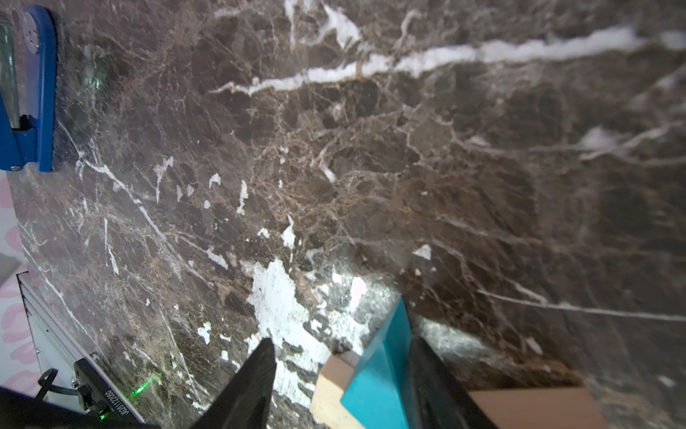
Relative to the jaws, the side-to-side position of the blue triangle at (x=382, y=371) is 1.5 centimetres to the right.
